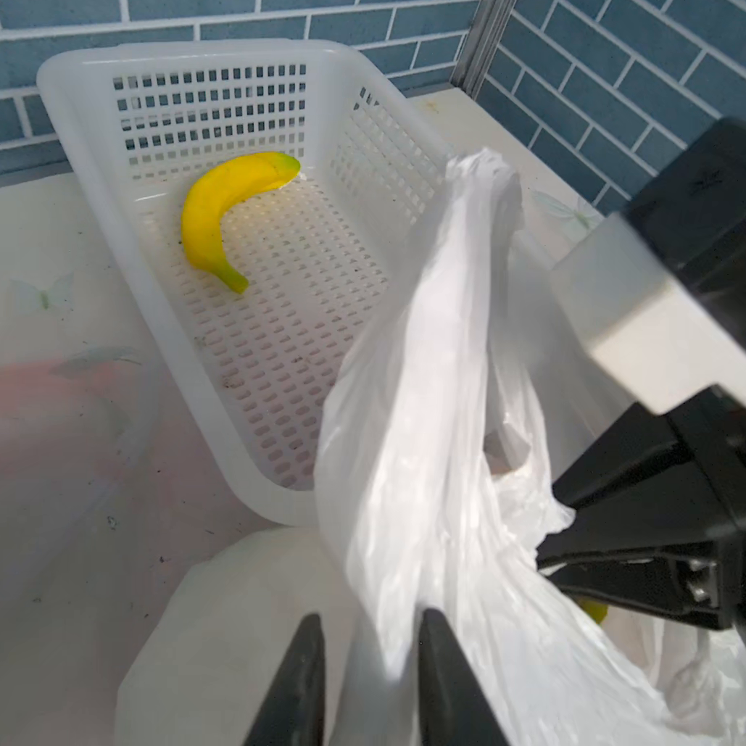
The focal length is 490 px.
For the TCP to aim directly at the banana at x=212, y=212, the required in-plane correction is 12.1 cm left and 0.5 cm up.
Along the gripper's pointing direction, the banana at x=212, y=212 lies ahead of the fingertips by 33.5 cm.
